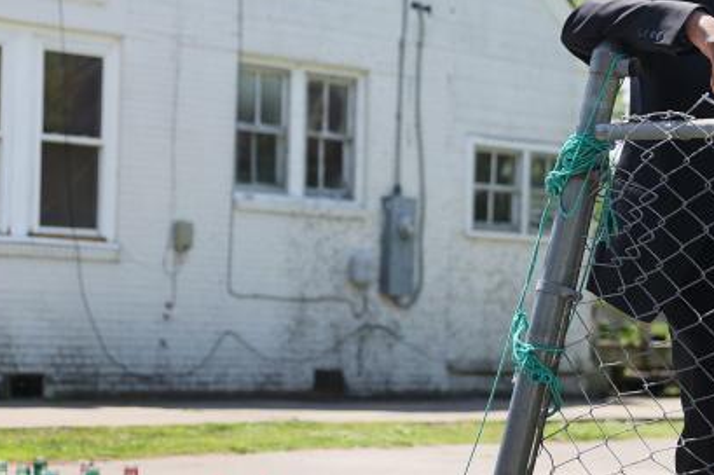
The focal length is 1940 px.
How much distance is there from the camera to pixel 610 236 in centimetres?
503

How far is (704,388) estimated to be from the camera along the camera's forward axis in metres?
4.84

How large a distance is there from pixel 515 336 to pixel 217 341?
47.0ft

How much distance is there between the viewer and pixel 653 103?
5.13 metres

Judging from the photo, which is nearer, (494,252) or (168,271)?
(168,271)

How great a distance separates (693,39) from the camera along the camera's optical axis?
4611 mm

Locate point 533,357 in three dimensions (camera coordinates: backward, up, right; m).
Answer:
(-4.84, -0.30, 0.44)

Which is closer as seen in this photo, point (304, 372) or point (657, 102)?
point (657, 102)

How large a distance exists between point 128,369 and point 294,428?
4082 millimetres

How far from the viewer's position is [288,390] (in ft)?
65.4

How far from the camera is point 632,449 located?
14528 millimetres

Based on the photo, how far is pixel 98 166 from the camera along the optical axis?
18.2 m

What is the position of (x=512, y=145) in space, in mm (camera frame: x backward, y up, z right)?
(-22377, 1057, 1788)

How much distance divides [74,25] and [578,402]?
7204 millimetres

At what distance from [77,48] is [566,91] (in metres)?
7.27

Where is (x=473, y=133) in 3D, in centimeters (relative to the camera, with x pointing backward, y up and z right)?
(-2186, 117, 132)

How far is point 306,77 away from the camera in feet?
66.3

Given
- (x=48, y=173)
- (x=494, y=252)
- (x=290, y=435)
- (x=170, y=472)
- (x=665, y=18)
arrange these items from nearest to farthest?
(x=665, y=18) → (x=170, y=472) → (x=290, y=435) → (x=48, y=173) → (x=494, y=252)

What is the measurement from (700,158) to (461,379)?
16.9 meters

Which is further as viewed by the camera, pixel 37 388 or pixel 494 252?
pixel 494 252

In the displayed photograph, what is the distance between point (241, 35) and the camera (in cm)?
1944

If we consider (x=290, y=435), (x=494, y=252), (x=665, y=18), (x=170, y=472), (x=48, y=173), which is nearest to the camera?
(x=665, y=18)

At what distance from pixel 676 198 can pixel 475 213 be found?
1707cm
